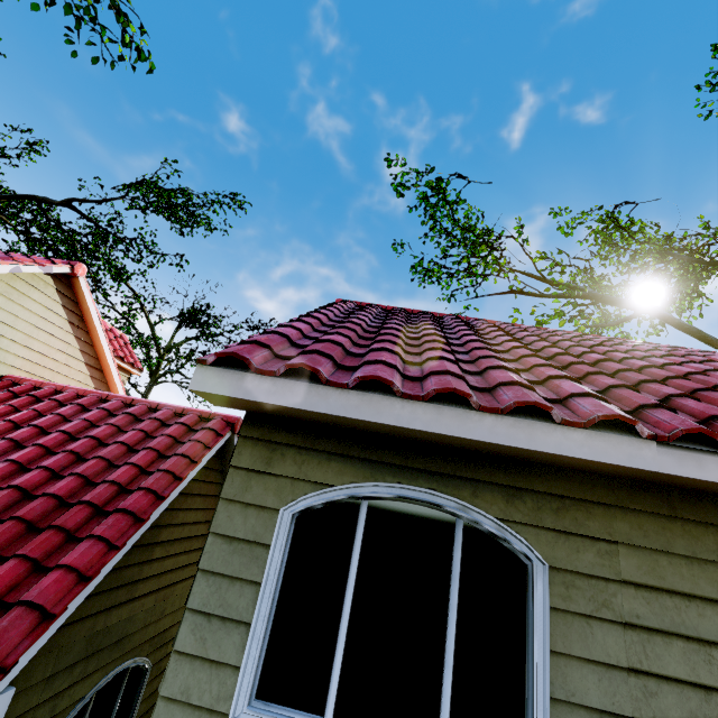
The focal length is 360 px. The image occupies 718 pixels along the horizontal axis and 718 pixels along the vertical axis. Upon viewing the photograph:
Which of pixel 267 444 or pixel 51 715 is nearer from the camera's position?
pixel 267 444

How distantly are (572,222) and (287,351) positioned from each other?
21486 millimetres

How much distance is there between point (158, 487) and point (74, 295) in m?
6.70

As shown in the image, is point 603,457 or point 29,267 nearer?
point 603,457

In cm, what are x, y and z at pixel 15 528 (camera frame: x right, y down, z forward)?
(-424, 209, 442)

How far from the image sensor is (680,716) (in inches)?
88.4

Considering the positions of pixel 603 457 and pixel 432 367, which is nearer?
pixel 603 457

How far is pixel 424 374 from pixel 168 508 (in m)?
5.24

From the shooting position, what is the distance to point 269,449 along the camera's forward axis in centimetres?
298

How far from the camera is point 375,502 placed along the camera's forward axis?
2.84 m

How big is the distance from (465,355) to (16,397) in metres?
8.68

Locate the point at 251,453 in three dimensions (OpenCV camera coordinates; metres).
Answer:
(-0.89, 0.78, 2.97)

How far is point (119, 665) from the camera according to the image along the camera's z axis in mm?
5227

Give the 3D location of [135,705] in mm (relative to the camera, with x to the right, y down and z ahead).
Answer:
(-3616, 5592, 5801)

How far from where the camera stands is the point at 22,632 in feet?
11.3

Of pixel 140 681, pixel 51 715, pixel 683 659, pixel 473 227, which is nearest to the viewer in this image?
pixel 683 659

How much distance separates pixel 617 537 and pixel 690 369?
3.01m

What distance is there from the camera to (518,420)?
251 centimetres

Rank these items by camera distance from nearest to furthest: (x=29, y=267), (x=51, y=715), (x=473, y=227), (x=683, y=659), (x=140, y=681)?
(x=683, y=659)
(x=51, y=715)
(x=140, y=681)
(x=29, y=267)
(x=473, y=227)

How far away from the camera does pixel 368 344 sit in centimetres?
389

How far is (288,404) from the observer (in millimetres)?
2617

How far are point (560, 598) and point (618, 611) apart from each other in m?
0.38

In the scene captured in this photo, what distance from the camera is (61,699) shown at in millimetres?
4258
